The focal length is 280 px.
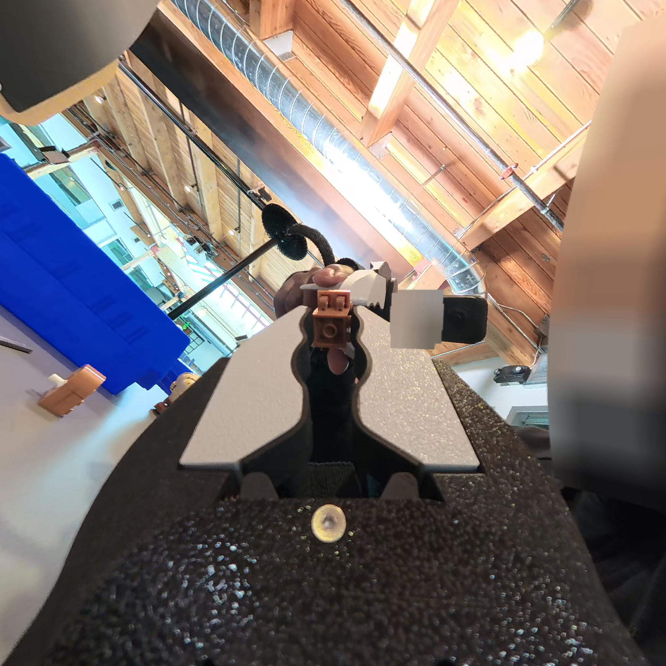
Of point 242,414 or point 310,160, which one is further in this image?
point 310,160

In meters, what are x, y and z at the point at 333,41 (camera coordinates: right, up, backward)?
(0.007, 2.440, -2.339)

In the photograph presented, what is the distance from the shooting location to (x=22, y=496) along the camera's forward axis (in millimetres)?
119

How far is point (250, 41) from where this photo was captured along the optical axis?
2.005 metres

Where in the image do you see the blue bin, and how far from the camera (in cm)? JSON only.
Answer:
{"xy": [72, 274], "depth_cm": 30.0}

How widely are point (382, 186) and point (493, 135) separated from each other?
2.931 feet

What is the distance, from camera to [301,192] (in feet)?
8.388

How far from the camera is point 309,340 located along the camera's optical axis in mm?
124

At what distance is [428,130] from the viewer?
90.80 inches

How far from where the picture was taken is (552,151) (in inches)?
74.84

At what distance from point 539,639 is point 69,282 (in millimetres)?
417

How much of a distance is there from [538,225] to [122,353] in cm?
281.5

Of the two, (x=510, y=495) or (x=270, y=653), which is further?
(x=510, y=495)

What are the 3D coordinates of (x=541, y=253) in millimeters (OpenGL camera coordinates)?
(1752, 670, -2342)

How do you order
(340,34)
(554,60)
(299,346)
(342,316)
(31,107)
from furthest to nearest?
1. (340,34)
2. (554,60)
3. (31,107)
4. (342,316)
5. (299,346)

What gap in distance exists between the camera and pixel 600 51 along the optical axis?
59.17 inches

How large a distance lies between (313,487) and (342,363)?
0.435 feet

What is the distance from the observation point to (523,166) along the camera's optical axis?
6.771ft

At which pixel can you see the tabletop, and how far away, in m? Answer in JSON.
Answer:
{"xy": [54, 468], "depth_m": 0.148}
